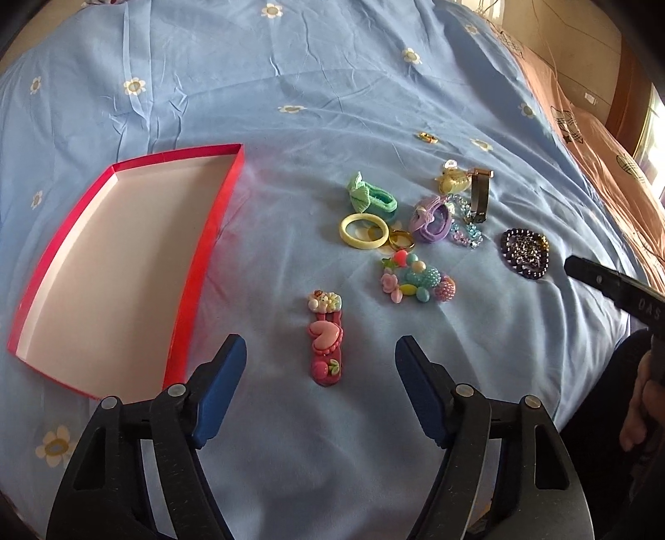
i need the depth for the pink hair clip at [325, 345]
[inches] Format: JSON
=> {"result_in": 5.3}
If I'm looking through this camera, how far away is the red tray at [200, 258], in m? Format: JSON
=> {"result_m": 0.166}
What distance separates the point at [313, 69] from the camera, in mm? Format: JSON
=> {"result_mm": 389}
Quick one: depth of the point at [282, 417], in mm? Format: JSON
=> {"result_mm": 119}
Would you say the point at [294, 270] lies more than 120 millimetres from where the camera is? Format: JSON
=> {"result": true}
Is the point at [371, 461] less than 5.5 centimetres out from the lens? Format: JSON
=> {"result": false}
